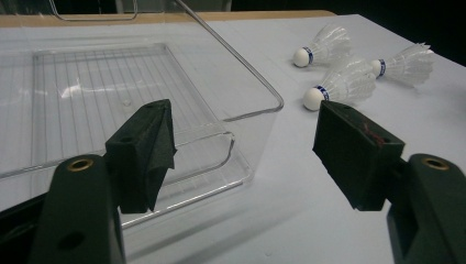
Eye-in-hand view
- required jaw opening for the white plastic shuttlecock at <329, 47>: 44 millimeters.
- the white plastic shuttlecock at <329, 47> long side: 85 millimeters.
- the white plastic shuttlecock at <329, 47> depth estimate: 345 millimeters.
